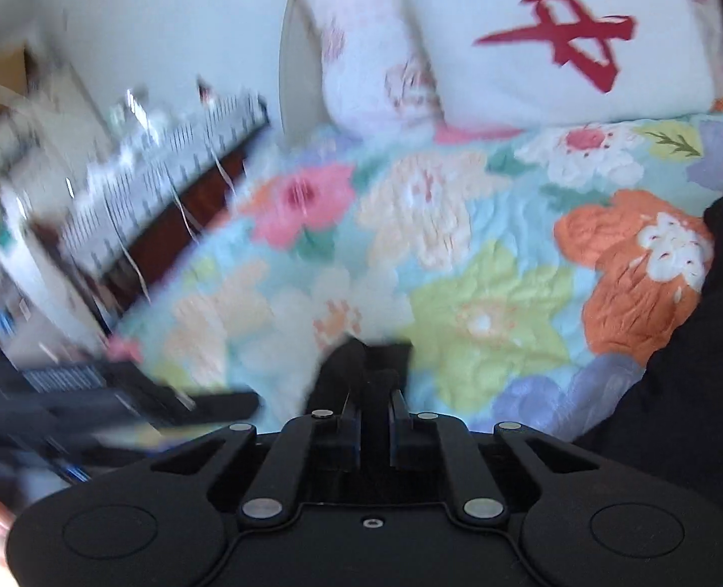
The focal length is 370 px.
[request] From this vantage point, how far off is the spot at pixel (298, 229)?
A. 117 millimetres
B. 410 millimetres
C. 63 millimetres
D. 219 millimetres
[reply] B
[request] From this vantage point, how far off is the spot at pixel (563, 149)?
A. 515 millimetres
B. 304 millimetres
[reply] B
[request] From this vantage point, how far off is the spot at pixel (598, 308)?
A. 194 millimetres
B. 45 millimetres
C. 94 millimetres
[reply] A
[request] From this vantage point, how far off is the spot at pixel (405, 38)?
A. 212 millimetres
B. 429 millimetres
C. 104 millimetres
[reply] B
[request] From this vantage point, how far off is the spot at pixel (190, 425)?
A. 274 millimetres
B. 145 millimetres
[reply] B
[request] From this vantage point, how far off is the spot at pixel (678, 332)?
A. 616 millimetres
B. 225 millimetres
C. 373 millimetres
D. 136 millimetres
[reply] D
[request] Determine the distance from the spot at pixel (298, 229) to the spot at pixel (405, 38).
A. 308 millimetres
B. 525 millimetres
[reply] A
